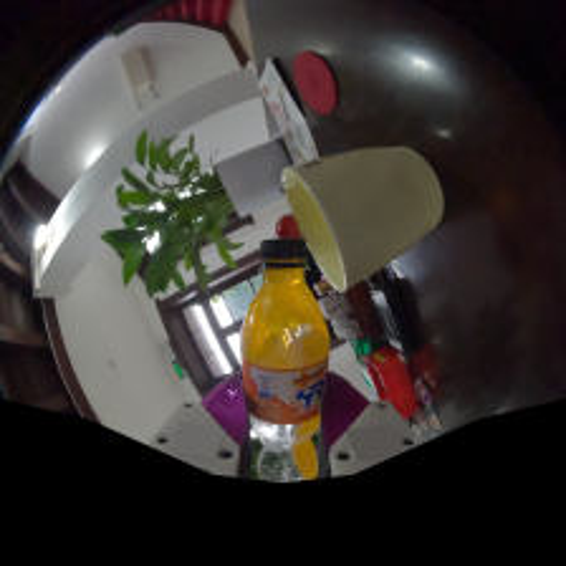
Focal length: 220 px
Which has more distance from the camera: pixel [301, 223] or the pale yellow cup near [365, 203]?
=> Pixel [301, 223].
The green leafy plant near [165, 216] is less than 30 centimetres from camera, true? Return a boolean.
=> False
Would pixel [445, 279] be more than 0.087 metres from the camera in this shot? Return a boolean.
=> True
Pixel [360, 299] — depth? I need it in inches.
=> 14.6 inches.
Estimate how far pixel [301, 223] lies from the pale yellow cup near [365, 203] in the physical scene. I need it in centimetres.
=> 8.4 centimetres.
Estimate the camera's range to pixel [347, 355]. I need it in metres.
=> 3.281 metres.
